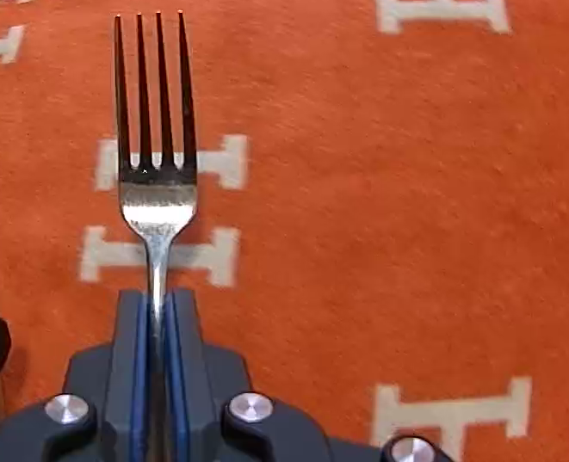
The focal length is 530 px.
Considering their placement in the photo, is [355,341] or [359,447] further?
[355,341]

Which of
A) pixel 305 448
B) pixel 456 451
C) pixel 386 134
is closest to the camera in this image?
pixel 305 448

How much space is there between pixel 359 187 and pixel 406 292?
3.2 centimetres

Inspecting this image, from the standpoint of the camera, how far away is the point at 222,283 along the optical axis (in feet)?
0.477

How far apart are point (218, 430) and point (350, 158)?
0.092m

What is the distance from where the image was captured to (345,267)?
145mm

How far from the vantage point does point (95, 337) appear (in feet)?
0.471

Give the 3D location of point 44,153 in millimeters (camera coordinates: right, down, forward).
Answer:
(-78, -25, 157)

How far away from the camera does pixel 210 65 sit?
0.160m

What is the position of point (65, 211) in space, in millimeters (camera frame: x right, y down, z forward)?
(-67, -5, 153)

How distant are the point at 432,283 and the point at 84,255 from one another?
0.101 metres

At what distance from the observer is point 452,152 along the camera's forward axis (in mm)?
150

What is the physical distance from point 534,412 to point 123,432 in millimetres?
114

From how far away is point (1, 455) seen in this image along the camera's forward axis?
6.4 centimetres

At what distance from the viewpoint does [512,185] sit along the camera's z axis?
0.481 ft

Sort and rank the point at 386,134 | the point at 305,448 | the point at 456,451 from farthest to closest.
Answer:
the point at 386,134, the point at 456,451, the point at 305,448

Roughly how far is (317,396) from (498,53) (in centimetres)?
11.8

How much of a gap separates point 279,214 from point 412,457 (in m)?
0.086

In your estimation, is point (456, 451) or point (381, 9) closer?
point (456, 451)

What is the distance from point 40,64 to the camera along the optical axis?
0.165 metres

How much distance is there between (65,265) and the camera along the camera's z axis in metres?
0.149

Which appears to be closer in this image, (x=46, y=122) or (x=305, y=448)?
(x=305, y=448)

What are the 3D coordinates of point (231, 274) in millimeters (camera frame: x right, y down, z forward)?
(-14, 12, 146)
